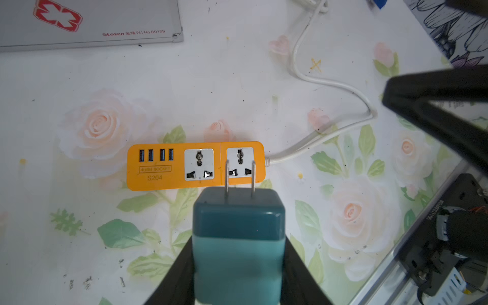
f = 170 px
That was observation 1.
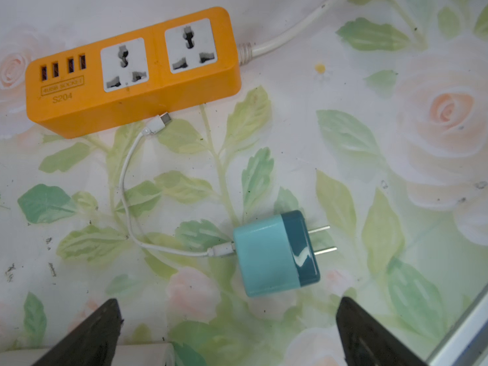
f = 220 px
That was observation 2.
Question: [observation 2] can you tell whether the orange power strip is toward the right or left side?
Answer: Left.

